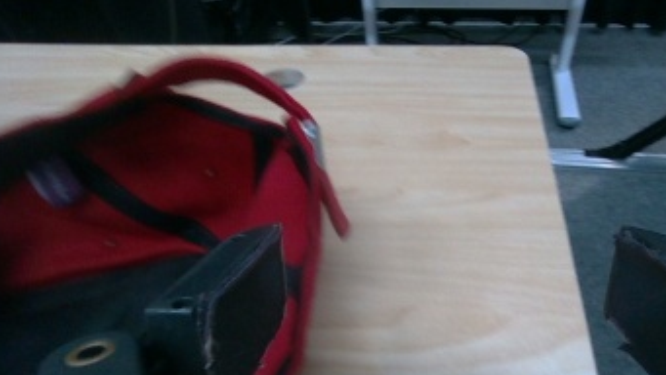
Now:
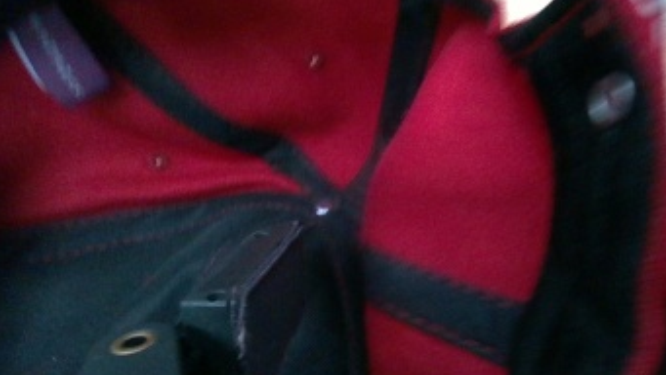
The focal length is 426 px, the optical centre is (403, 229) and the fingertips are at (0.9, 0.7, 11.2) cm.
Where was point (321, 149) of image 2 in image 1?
[217, 225]
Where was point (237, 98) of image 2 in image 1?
[161, 197]
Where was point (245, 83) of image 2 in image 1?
[166, 187]
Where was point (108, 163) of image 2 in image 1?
[76, 245]
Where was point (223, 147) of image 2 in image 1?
[154, 230]
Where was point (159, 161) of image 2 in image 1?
[110, 242]
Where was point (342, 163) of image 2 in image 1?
[231, 232]
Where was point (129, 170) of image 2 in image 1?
[90, 250]
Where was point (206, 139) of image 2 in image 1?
[142, 225]
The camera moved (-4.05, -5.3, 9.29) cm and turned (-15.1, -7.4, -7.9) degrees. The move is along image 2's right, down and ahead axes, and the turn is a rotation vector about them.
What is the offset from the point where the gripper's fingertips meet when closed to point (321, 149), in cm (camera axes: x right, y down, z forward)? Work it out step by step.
Same point in image 1: (217, 225)
Lens distortion: small
With the camera's turn undone = (217, 225) rotated by (15.1, 7.4, 7.9) degrees = (283, 91)
Shift in y = 91 − 149 = -58 px
Pixels from centre = 91 − 229 = -138 px
Depth = (focal length × move down − pixels from centre × move ahead) / shift = (426 × (-5.3) − (-138) × 9.29) / (-58) = (-2257.8 − (-1282.02)) / (-58) = -975.78 / (-58) = 16.8 cm
Right of the camera = (x − centre x) × depth / focal length = (321 − 403) × 16.8 / 426 = -3.2 cm
Down from the camera = (y − centre y) × depth / focal length = (149 − 229) × 16.8 / 426 = -3.2 cm
Offset = (right, down, depth) − fingertips = (-3.2, -3.2, 16.8) − (0.9, 0.7, 11.2) = (-4.1, -3.9, 5.6) cm
Between the fingers? no
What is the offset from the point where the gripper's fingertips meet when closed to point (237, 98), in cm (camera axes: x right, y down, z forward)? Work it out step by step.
Same point in image 1: (161, 197)
Lens distortion: small
With the camera's turn undone = (161, 197) rotated by (15.1, 7.4, 7.9) degrees = (231, 55)
Shift in y = 55 − 98 = -43 px
Pixels from centre = 55 − 229 = -174 px
Depth = (focal length × move down − pixels from centre × move ahead) / shift = (426 × (-5.3) − (-174) × 9.29) / (-43) = (-2257.8 − (-1616.46)) / (-43) = -641.34 / (-43) = 14.9 cm
Right of the camera = (x − centre x) × depth / focal length = (237 − 403) × 14.9 / 426 = -5.8 cm
Down from the camera = (y − centre y) × depth / focal length = (98 − 229) × 14.9 / 426 = -4.6 cm
Offset = (right, down, depth) − fingertips = (-5.8, -4.6, 14.9) − (0.9, 0.7, 11.2) = (-6.7, -5.3, 3.7) cm
Between the fingers? no
